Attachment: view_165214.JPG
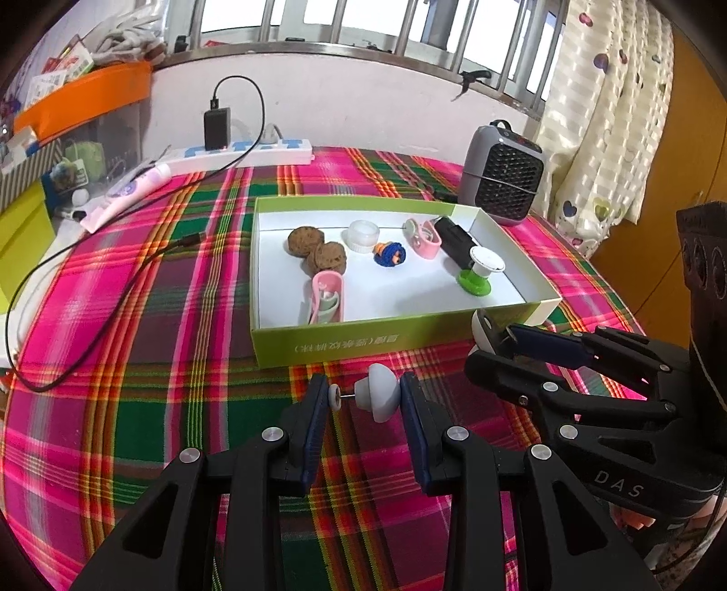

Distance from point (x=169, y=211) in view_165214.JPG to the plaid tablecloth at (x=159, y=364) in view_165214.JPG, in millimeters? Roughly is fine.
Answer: ~204 mm
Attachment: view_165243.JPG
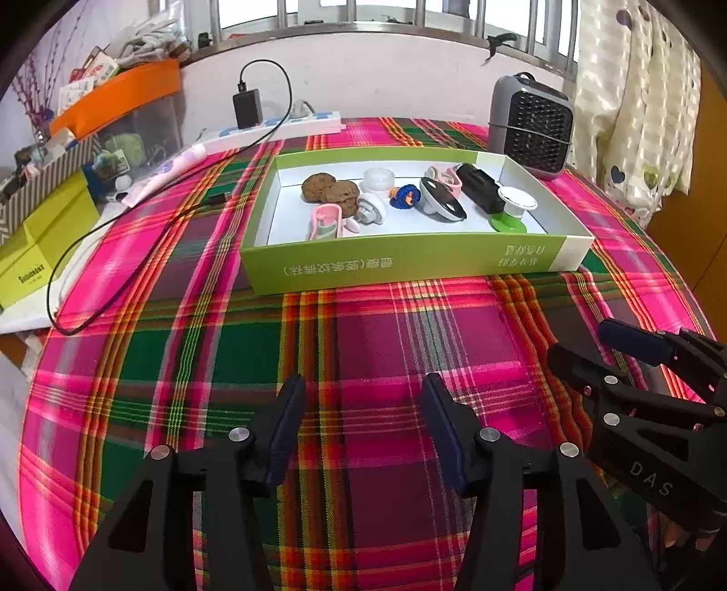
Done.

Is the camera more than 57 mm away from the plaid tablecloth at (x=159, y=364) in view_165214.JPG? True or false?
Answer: true
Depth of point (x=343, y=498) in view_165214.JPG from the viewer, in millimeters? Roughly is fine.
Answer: ~113 mm
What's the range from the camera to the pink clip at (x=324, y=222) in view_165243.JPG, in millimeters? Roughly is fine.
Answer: ~178 mm
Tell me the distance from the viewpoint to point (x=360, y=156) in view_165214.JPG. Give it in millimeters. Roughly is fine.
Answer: ~458 mm
